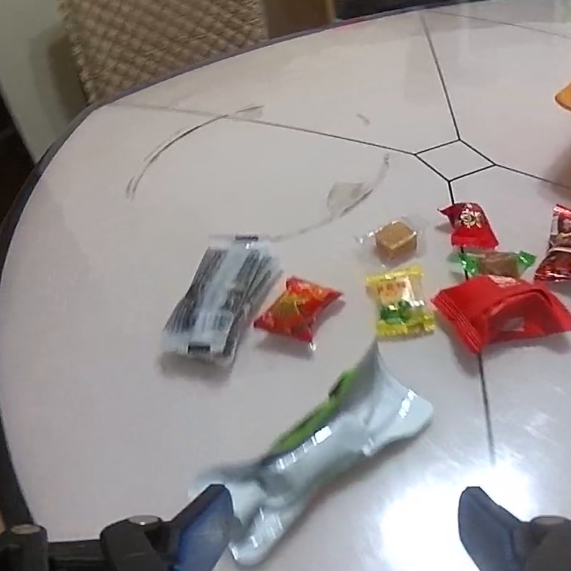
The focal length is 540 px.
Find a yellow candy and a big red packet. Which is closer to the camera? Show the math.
Yellow candy: pixel (397, 296), depth ≈ 29.1 cm
Big red packet: pixel (504, 315), depth ≈ 26.4 cm
Depths: 26.4 < 29.1
Closer: big red packet
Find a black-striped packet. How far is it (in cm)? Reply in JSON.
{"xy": [222, 293], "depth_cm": 28.9}
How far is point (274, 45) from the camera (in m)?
0.586
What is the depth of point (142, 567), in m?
0.079
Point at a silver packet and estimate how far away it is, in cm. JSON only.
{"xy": [319, 446], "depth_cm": 22.9}
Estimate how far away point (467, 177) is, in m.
0.374
